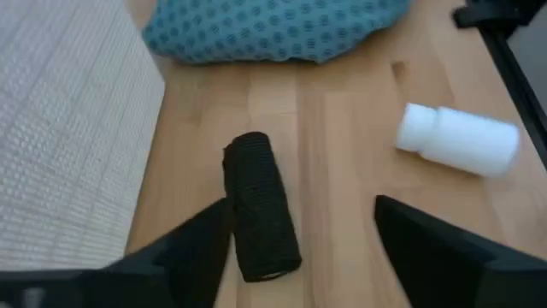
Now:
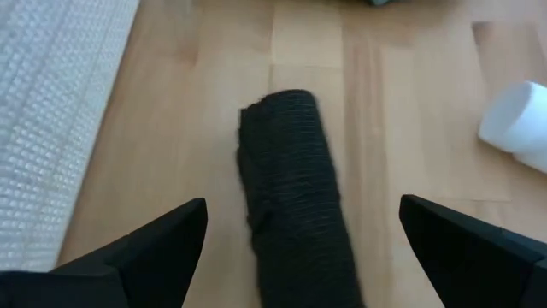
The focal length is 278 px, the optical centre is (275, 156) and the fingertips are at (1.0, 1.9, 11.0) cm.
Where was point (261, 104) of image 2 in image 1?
[233, 144]
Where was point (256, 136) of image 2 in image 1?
[229, 163]
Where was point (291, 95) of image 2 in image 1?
[249, 136]
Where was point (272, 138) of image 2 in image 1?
[237, 163]
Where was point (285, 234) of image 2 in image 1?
[244, 215]
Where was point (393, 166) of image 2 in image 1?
[333, 173]
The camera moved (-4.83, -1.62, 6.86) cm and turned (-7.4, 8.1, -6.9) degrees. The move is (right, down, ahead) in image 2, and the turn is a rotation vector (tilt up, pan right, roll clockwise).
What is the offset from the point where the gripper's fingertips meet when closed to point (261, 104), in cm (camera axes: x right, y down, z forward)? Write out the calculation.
Same point in image 1: (233, 144)
Lens distortion: small
Without the rotation = (233, 144) rotated by (7.4, -8.1, 6.9) degrees = (195, 99)
Parallax in x = 195 - 261 = -66 px
Pixels from centre = 195 - 275 = -80 px
Depth = (focal length * move right - pixels from centre * move ahead) / parallax = (278 * (-4.83) - (-80) * 6.86) / (-66) = (-1342.74 - (-548.8)) / (-66) = -793.94 / (-66) = 12.0 cm
Right of the camera = (x - centre x) * depth / focal length = (261 - 275) * 12.0 / 278 = -0.6 cm
Down from the camera = (y - centre y) * depth / focal length = (104 - 156) * 12.0 / 278 = -2.2 cm
From the fingertips = (right, down, depth) - fingertips = (-0.6, -2.2, 12.0) - (1.0, 1.9, 11.0) = (-1.6, -4.1, 1.0) cm
Would closing now pinch that exact spot? no
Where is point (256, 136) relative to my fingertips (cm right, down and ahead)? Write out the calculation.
Same point in image 1: (229, 163)
Lens distortion: small
Without the rotation = (229, 163) rotated by (7.4, -8.1, 6.9) degrees = (189, 118)
Parallax in x = 189 - 256 = -67 px
Pixels from centre = 189 - 275 = -86 px
Depth = (focal length * move right - pixels from centre * move ahead) / parallax = (278 * (-4.83) - (-86) * 6.86) / (-67) = (-1342.74 - (-589.96)) / (-67) = -752.78 / (-67) = 11.2 cm
Right of the camera = (x - centre x) * depth / focal length = (256 - 275) * 11.2 / 278 = -0.8 cm
Down from the camera = (y - centre y) * depth / focal length = (136 - 156) * 11.2 / 278 = -0.8 cm
From the fingertips = (right, down, depth) - fingertips = (-0.8, -0.8, 11.2) - (1.0, 1.9, 11.0) = (-1.8, -2.7, 0.2) cm
Would closing now pinch that exact spot? no
